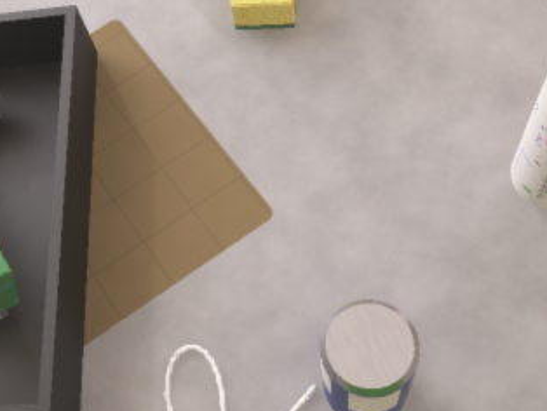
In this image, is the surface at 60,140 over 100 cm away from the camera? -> no
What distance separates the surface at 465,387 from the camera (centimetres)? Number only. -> 64.5
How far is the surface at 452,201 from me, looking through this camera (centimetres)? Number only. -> 71.3
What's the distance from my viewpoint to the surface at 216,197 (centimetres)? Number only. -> 73.3
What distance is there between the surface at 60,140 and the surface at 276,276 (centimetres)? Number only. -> 22.0
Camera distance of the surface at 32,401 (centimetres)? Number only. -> 66.2
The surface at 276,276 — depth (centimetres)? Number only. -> 69.6
